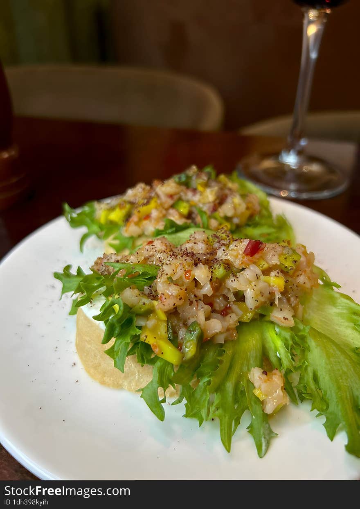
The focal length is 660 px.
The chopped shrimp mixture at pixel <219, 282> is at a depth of 11.8 inches.
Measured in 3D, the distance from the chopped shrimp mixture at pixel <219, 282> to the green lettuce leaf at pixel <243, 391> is 1.9 inches.
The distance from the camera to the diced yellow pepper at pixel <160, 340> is 11.2 inches.
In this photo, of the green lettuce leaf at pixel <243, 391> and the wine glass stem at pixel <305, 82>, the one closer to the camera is the green lettuce leaf.
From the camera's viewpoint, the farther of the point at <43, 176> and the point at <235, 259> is the point at <43, 176>.
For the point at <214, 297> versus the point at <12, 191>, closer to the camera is the point at <214, 297>.
